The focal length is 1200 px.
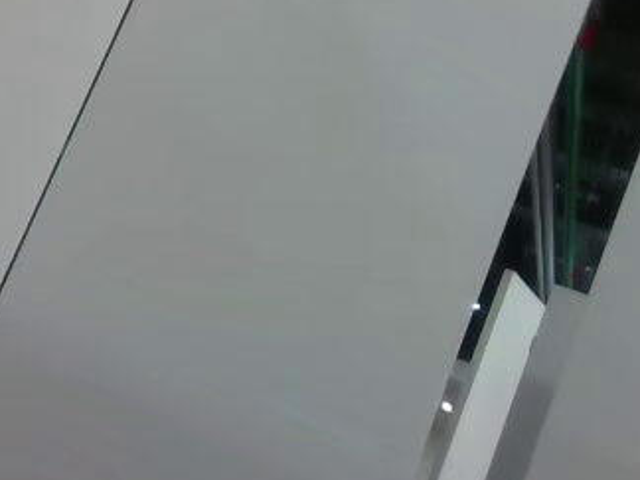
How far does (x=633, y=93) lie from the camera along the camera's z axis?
15.856 feet

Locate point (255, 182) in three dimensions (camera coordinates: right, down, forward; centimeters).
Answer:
(-5.5, -4.9, 103.3)

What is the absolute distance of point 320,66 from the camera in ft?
3.449

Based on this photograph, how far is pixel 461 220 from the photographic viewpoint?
1.012 m

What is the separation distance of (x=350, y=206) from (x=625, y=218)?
2.138 feet

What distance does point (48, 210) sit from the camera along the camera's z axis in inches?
40.63

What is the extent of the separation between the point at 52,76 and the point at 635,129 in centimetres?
409.5

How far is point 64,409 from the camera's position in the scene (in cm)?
100.3

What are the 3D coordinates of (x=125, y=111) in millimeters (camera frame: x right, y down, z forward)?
(-171, -113, 1049)

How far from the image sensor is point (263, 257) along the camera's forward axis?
101.9 centimetres

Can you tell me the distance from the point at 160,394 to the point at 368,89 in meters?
0.316

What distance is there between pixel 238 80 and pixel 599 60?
159.44 inches

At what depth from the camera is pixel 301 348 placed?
1.000m

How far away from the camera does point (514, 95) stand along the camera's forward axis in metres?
1.032

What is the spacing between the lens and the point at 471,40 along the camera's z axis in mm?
1046

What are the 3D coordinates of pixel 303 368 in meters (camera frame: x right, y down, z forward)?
(-0.014, 0.106, 0.997)

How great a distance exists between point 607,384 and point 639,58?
3.579 meters

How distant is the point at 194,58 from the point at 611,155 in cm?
395.6
